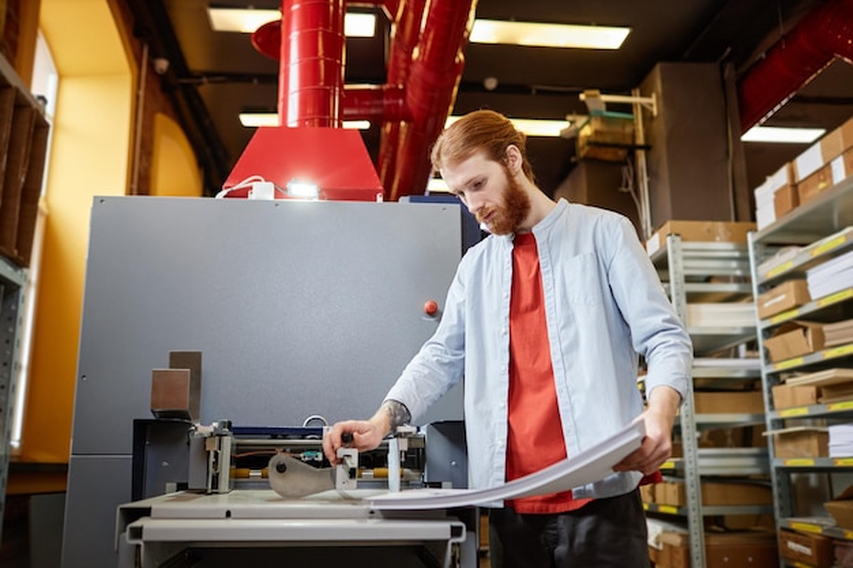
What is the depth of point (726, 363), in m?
3.812
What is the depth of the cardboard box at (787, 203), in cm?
352.7
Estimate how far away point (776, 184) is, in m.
3.653
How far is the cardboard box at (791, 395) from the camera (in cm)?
336.1
